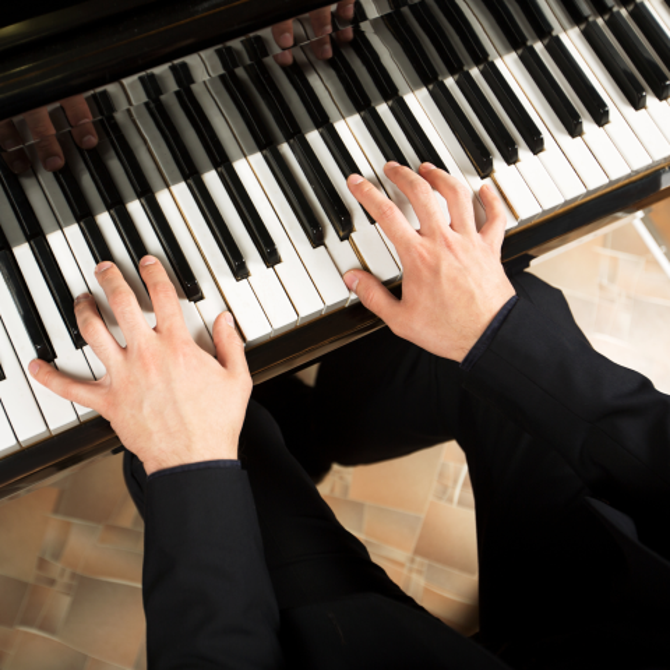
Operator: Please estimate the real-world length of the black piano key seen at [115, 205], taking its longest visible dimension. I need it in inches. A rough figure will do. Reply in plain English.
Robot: I'd guess 3 in.
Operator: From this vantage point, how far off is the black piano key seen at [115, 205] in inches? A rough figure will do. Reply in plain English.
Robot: It's 20 in away.
